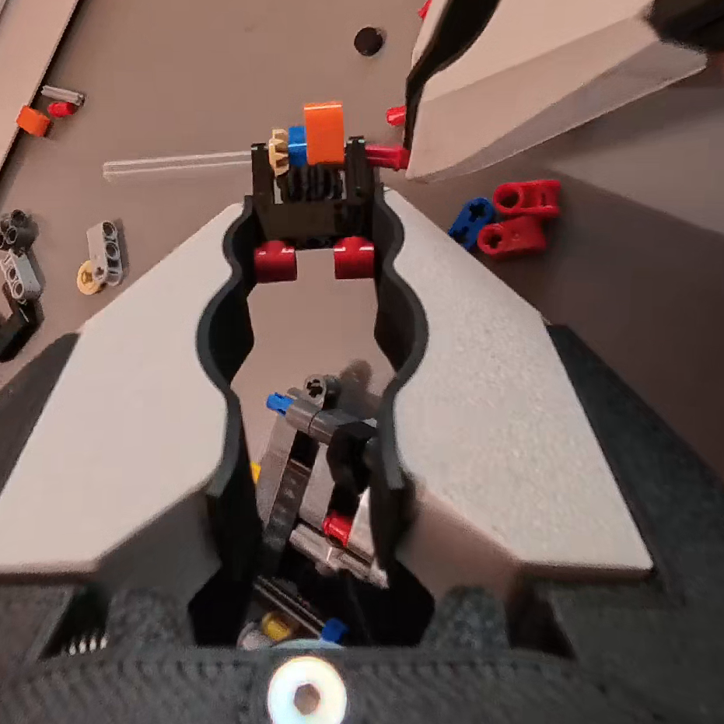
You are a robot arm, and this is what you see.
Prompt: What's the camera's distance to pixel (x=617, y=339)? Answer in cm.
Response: Somewhere near 15.0 cm.

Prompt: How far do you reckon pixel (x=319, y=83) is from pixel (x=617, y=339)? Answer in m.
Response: Estimated: 0.112 m.

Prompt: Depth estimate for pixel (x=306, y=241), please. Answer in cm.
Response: Roughly 12.5 cm from the viewpoint.

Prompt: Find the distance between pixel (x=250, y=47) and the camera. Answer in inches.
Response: Maybe 7.6 in.

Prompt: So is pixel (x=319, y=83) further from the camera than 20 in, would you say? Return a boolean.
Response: False

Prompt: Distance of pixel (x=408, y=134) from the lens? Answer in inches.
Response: The camera is 4.9 in from pixel (x=408, y=134).

